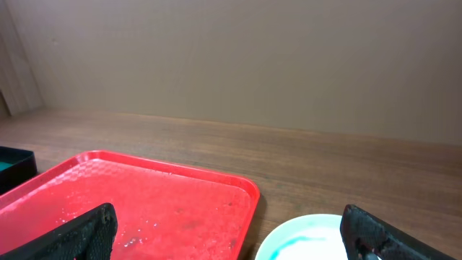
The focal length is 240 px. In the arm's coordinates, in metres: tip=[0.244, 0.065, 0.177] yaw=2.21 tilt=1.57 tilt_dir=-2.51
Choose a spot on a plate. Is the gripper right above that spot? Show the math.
Plate: at (305, 238)
Going straight down, the gripper lands: below the image
Error right in the image ≈ 0.089 m
Error up in the image ≈ 0.135 m
Image right, in the arm's axes = (cos(yaw), sin(yaw)) = (cos(2.21), sin(2.21)) = (-0.597, 0.803)
Image up, in the arm's axes = (-sin(yaw), cos(yaw)) = (-0.803, -0.597)
Move = error right · image right + error up · image up = 0.089 · (-0.597, 0.803) + 0.135 · (-0.803, -0.597) = (-0.162, -0.009) m
Target = tip + move = (0.244, 0.065) + (-0.162, -0.009) = (0.082, 0.056) m
Length of the move = √((-0.162)² + (-0.009)²) = 0.162 m
Lined up (within 0.02 m)? 0.162 ≥ 0.02, so no
